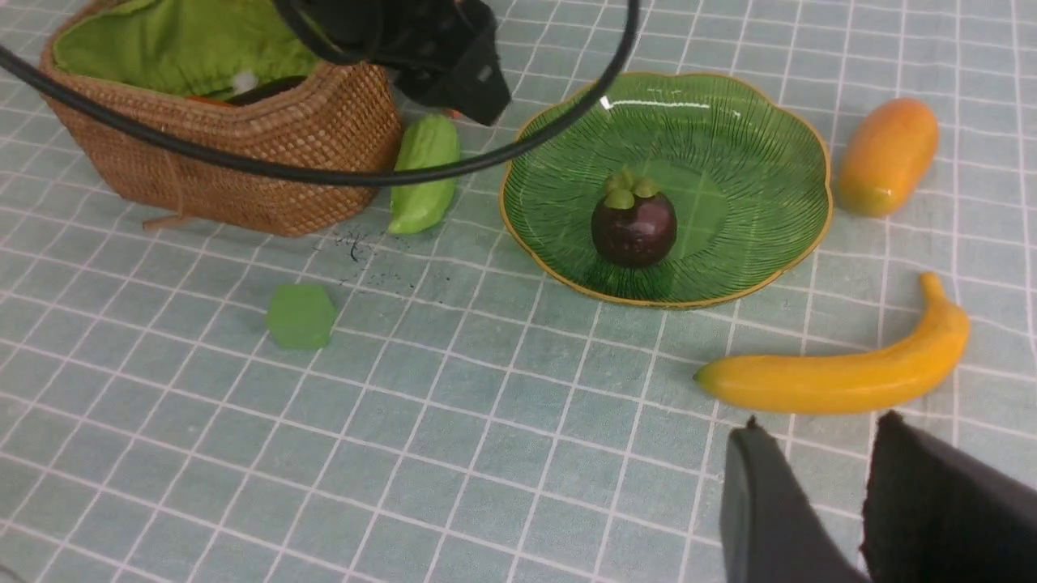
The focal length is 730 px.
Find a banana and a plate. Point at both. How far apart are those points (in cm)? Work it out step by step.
Banana: pixel (855, 383), depth ≈ 45.5 cm
Plate: pixel (732, 155), depth ≈ 61.5 cm
Offset in the image plane ≈ 17.7 cm
Depth offset = 61.5 − 45.5 = 16.0 cm
Total distance = √(offset in the image plane² + depth offset²) = √(17.7² + 16.0²) = 23.9 cm
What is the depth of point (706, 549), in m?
0.44
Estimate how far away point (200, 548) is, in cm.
47.2
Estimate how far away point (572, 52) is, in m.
0.73
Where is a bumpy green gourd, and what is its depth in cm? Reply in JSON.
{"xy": [430, 148], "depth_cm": 60.3}
